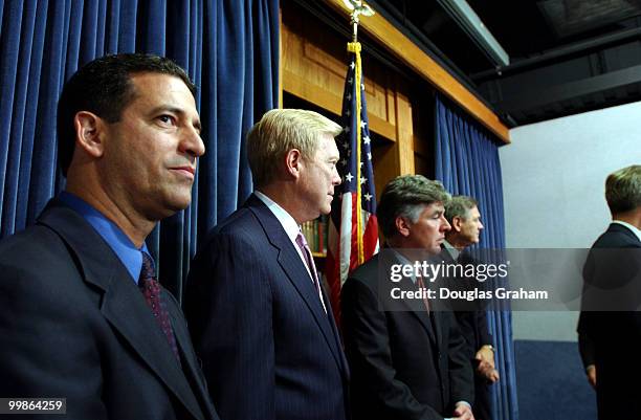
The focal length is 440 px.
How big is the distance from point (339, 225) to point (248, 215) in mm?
930

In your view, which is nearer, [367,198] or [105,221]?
[105,221]

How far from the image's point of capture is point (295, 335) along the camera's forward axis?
3.46ft

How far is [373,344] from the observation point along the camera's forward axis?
143cm

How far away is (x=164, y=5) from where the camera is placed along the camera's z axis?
4.98ft

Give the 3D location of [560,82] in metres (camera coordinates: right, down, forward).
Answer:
(2.23, -1.18, 4.07)

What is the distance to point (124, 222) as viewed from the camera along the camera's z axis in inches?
30.7

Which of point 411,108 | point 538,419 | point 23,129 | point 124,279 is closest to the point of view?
point 124,279

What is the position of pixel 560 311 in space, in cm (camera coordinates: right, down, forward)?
(119, 50, 218)

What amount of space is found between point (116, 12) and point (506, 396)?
3846 millimetres

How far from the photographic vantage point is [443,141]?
3424mm

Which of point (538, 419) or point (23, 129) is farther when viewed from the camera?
point (538, 419)

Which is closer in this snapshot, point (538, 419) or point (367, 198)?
point (538, 419)

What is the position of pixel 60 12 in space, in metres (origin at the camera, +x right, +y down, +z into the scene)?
(-0.73, -0.56, 1.24)

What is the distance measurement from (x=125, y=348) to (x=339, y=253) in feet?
4.71

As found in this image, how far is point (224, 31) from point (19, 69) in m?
0.84

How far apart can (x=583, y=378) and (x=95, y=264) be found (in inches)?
74.4

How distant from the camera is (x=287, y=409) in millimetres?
1021

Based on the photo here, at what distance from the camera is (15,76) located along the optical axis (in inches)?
44.2

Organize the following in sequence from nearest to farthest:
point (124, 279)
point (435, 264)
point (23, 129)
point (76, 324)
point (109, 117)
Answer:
point (76, 324) → point (124, 279) → point (109, 117) → point (23, 129) → point (435, 264)

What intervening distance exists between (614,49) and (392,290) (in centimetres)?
362

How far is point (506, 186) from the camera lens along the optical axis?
4.37 meters

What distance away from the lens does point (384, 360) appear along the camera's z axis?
1.44m
